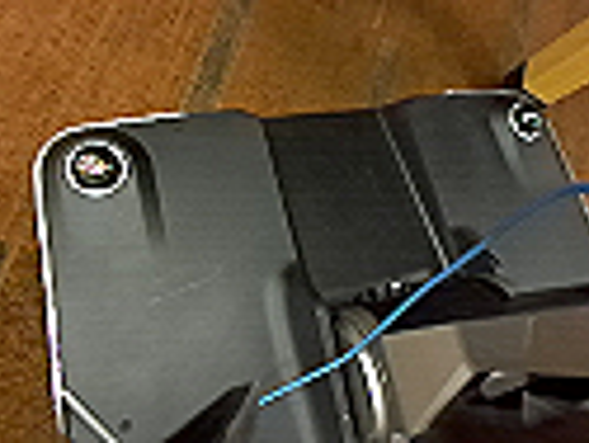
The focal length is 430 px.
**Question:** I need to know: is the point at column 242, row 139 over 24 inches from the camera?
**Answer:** no

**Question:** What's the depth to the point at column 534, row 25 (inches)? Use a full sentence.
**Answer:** The point at column 534, row 25 appears at a camera distance of 38.6 inches.

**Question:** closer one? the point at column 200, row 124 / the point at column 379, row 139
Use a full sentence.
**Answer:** Of the two, the point at column 200, row 124 and the point at column 379, row 139, the one nearest the camera is the point at column 200, row 124.

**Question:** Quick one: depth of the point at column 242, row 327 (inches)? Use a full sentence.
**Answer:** From the lens, the point at column 242, row 327 is about 15.6 inches away.

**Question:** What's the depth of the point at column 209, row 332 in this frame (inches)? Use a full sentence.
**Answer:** Along the camera's viewing axis, the point at column 209, row 332 is 15.4 inches out.

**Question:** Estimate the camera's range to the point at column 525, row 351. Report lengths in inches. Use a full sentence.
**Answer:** The depth of the point at column 525, row 351 is 8.8 inches.

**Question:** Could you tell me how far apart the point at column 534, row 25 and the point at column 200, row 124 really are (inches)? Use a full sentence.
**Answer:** The distance of the point at column 534, row 25 from the point at column 200, row 124 is about 36.3 inches.

